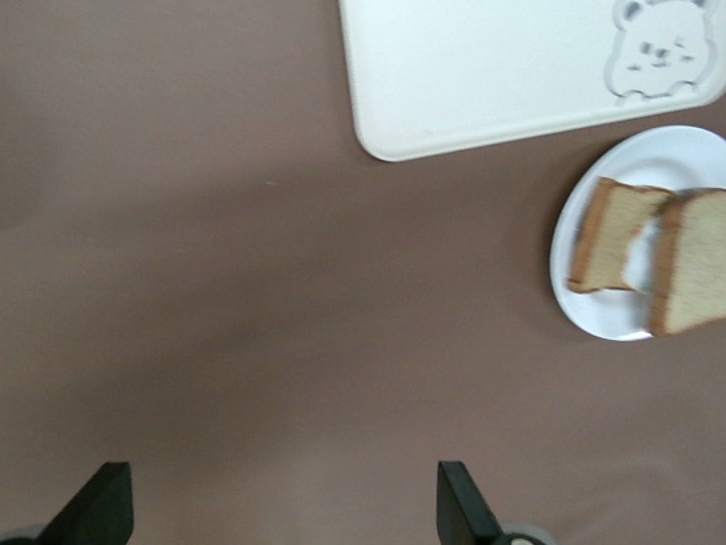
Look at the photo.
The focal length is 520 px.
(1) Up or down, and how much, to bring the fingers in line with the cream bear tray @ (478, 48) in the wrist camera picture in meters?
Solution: 0.24 meters up
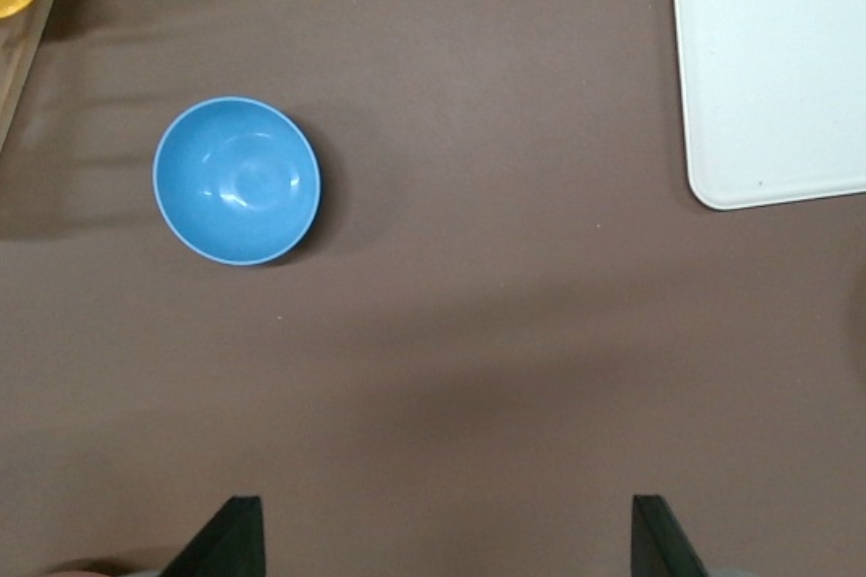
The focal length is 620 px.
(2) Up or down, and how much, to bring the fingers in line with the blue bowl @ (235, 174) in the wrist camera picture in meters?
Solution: 0.11 meters up
